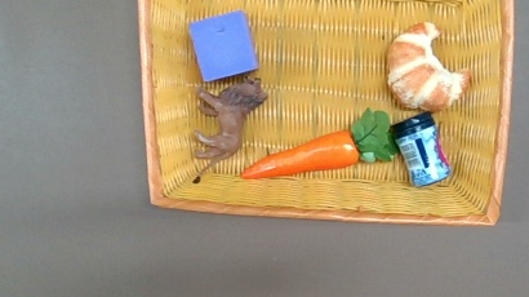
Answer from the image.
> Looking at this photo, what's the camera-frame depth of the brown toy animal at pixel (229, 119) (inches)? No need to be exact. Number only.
23
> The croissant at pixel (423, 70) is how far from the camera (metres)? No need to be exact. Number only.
0.55
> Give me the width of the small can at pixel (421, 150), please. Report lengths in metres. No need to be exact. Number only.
0.04
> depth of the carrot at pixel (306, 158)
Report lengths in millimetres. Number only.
584
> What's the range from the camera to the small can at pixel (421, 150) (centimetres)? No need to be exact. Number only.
56
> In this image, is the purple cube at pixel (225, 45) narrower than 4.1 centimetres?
no
